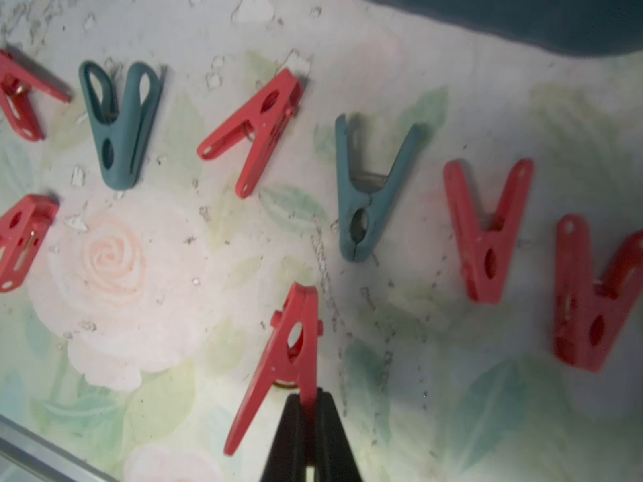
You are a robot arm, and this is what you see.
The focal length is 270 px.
Estimate the camera's range to the bench at (147,333). Measure in metres.
=> 0.139 m
Please report the distance between the lens and point (397,184). Measure in metres.
=> 0.115 m
Estimate how far point (246,134) lies from the bench at (147,333) in the physical scene. Measure in metres.
=> 0.112 m
dist point (445,225) to point (545,288), in metres?
=> 0.047 m
Report the point-to-point distance between point (249,19) and point (397,184). Measure in metres.
=> 0.107 m
Roughly how far is point (367,373) from point (518,236) in the actual scene, in metres?
=> 0.087 m
Does the gap between the lens and point (518,236) exceed 0.2 m?
=> nope
